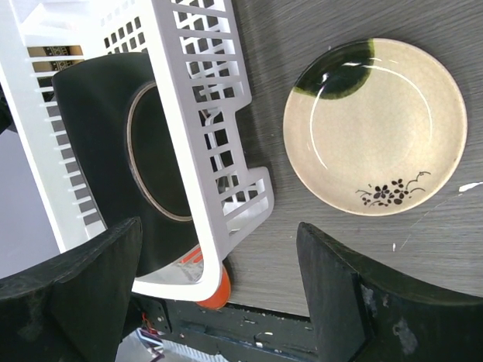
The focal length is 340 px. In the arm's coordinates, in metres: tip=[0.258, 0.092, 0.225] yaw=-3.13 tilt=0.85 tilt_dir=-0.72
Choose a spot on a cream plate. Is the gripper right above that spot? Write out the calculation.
Cream plate: at (375, 124)
Where the gripper would land: (372, 144)
Error right in the picture ≈ 0.001 m
Error up in the picture ≈ 0.018 m
Picture right, in the arm's axes = (cos(yaw), sin(yaw)) = (cos(-3.13), sin(-3.13)) = (-1.000, -0.012)
Picture up, in the arm's axes = (-sin(yaw), cos(yaw)) = (0.012, -1.000)
Move = error right × picture right + error up × picture up = 0.001 × (-1.000, -0.012) + 0.018 × (0.012, -1.000) = (-0.001, -0.018) m
New position = tip + move = (0.258, 0.092) + (-0.001, -0.018) = (0.257, 0.074) m
Length of the move = √((-0.001)² + (-0.018)²) = 0.018 m
Lined up (within 0.02 m)? 0.018 < 0.02, so yes
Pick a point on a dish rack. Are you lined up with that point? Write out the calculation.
Dish rack: at (44, 34)
Where the gripper would land: (372, 144)
Error right in the picture ≈ -0.409 m
Error up in the picture ≈ 0.105 m
Picture right, in the arm's axes = (cos(yaw), sin(yaw)) = (cos(-3.13), sin(-3.13)) = (-1.000, -0.012)
Picture up, in the arm's axes = (-sin(yaw), cos(yaw)) = (0.012, -1.000)
Move = error right × picture right + error up × picture up = -0.409 × (-1.000, -0.012) + 0.105 × (0.012, -1.000) = (0.410, -0.100) m
New position = tip + move = (0.258, 0.092) + (0.410, -0.100) = (0.668, -0.008) m
Length of the move = √(0.410² + (-0.100)²) = 0.422 m
Lined up (within 0.02 m)? 0.422 ≥ 0.02, so no
